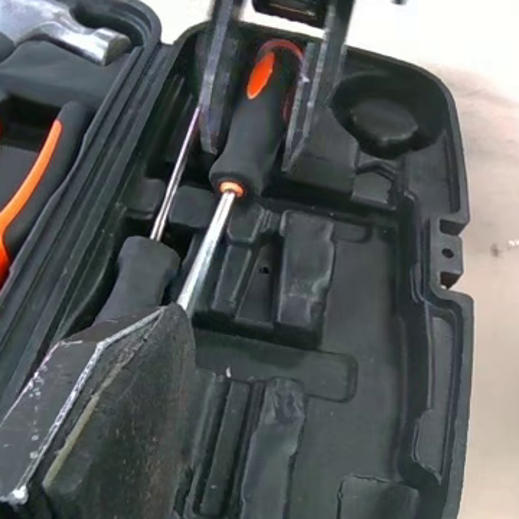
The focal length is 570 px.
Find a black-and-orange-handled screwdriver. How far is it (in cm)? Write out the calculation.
Pixel: (244, 169)
Opposite edges: (213, 168), (265, 188)
Span in pixels = sqrt((265 - 213)^2 + (188 - 168)^2) = 56 px
Actual span: about 2.2 cm
Distance = focal length * actual span / span in pixels = 570 * 2.2 / 56 = 22.4 cm
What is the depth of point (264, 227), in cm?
22.2
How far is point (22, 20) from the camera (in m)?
0.258
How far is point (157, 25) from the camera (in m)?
0.267
